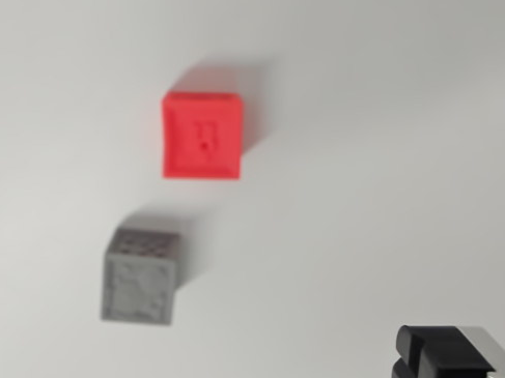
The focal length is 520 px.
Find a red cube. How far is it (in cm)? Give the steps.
Location: (202, 121)
Endpoints: (165, 135), (241, 135)
Size in the image = 241 − 165 = 76 px
Real size ≈ 5.1 cm
Depth = focal length × real size / size in the image = 520 × 5.1 / 76 = 34.9 cm
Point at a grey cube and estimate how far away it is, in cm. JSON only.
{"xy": [140, 258], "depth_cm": 37.5}
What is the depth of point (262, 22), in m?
0.379
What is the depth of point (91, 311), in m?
0.449
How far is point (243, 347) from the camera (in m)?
0.457
